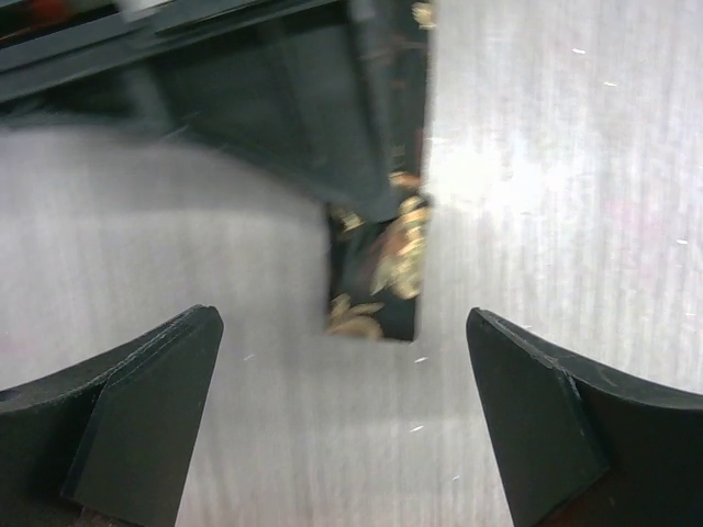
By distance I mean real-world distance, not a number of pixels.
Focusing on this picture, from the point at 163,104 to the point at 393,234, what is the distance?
0.086 m

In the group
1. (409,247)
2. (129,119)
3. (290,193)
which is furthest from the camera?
(290,193)

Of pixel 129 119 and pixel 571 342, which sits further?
pixel 571 342

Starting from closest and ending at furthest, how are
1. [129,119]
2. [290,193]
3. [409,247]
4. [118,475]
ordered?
[118,475]
[129,119]
[409,247]
[290,193]

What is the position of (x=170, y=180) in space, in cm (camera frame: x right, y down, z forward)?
(-7.7, -3.6, 18.2)

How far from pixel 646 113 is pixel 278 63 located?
0.154 meters

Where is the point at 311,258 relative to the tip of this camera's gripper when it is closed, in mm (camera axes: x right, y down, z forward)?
(-15, -21, 38)

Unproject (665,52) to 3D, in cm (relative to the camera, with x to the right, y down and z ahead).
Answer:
(12.6, -8.6, 17.2)

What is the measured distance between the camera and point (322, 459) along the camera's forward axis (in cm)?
20.5

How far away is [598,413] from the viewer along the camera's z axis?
74 mm

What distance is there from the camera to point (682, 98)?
0.574ft

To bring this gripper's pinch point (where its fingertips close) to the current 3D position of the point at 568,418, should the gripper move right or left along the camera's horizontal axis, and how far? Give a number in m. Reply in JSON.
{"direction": "right", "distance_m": 0.045}

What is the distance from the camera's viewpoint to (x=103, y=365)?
0.093 m

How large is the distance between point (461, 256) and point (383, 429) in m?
0.089

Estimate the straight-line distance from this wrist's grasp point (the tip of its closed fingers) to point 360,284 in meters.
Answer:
0.020

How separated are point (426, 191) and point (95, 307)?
156 millimetres

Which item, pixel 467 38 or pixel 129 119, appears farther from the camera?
pixel 467 38

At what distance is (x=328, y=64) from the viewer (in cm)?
11.8

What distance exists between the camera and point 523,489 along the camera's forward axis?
0.105m

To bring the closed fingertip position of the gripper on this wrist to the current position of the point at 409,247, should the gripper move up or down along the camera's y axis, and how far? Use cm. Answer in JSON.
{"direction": "up", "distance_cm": 2.5}

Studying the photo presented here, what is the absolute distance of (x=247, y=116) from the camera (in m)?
0.124

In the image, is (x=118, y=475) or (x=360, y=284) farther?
(x=360, y=284)

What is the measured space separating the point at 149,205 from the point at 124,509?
5.09 inches

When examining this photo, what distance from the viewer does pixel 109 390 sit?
81mm

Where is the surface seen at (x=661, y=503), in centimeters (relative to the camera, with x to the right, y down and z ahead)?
(4.5, 3.5, 6.3)

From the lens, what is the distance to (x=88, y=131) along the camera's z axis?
178 mm

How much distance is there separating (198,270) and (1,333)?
97 mm
